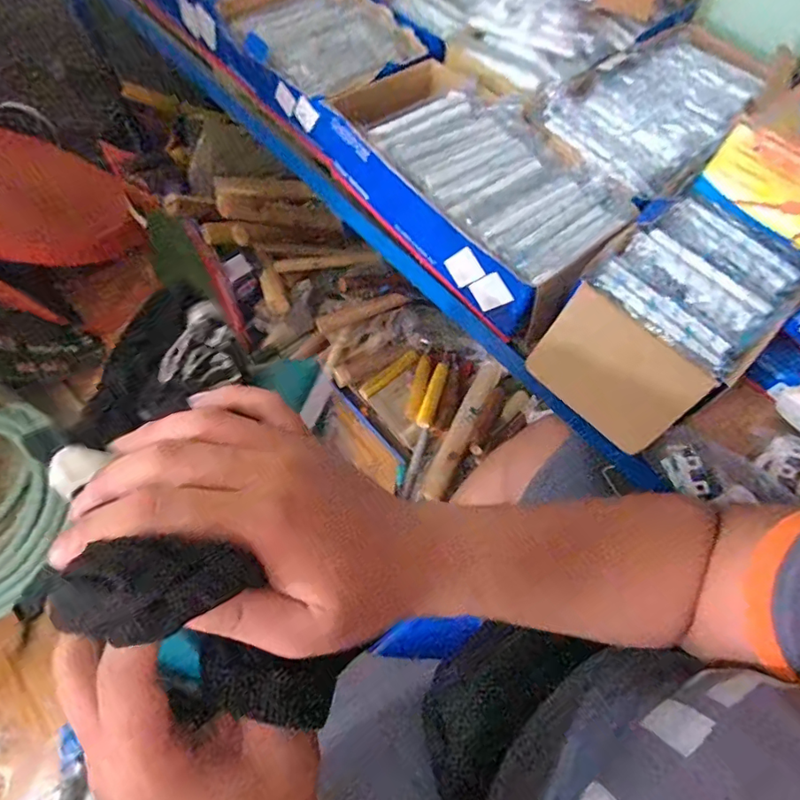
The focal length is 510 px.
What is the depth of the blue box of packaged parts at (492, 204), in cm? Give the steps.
Edges: (333, 97), (573, 285)
Real size ≈ 30.8 cm
Apparent size = sqrt((573 - 333)^2 + (285 - 97)^2) = 305 px
Distance = focal length * real size / apparent size = 510 * 30.8 / 305 = 51.5 cm
